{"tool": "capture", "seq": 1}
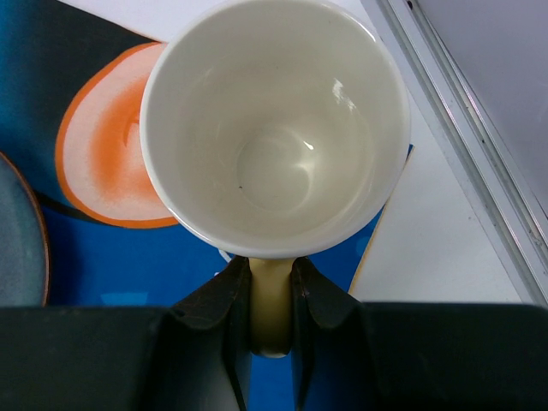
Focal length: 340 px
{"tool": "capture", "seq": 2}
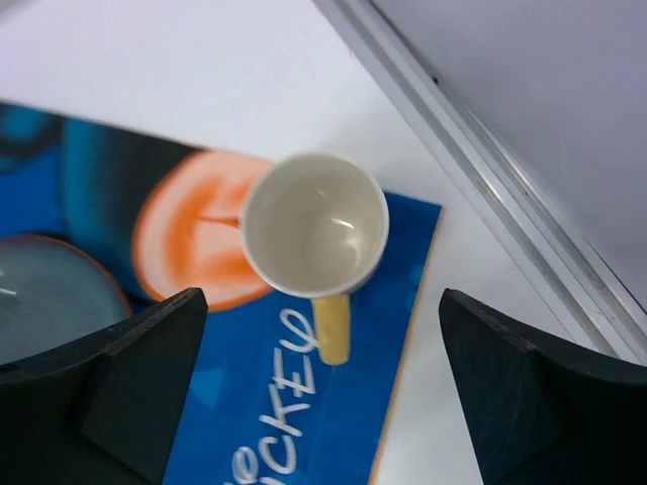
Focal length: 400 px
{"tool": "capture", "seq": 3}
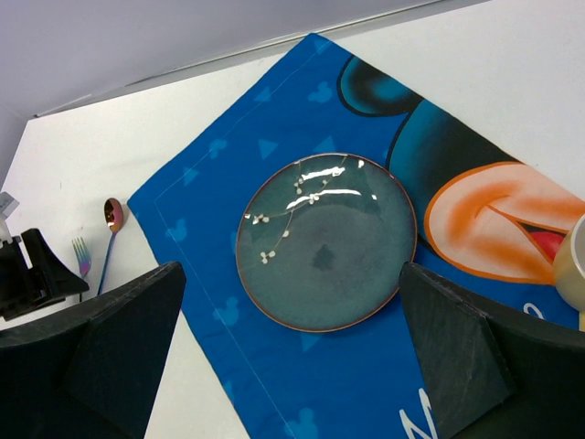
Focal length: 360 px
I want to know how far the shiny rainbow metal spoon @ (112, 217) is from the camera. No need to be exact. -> Estimated at 57 cm.
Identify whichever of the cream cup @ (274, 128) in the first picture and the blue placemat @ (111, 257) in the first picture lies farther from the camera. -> The more distant is the blue placemat.
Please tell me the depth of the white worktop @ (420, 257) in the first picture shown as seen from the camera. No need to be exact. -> The depth is 23 cm.
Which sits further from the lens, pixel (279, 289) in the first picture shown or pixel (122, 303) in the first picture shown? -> Pixel (122, 303) in the first picture shown, I'd say.
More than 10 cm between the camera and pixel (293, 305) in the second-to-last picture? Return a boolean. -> True
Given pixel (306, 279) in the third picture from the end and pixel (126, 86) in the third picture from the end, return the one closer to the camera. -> That would be pixel (306, 279) in the third picture from the end.
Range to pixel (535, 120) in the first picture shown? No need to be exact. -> It's 23 cm away.
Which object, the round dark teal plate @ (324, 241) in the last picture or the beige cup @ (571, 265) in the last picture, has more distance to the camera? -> Probably the round dark teal plate.
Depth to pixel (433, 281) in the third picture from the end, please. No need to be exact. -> About 23 cm from the camera.
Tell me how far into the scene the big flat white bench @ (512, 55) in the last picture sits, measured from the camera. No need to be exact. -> Looks like 43 cm.
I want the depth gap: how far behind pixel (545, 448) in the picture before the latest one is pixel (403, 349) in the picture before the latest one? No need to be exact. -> Estimated 21 cm.
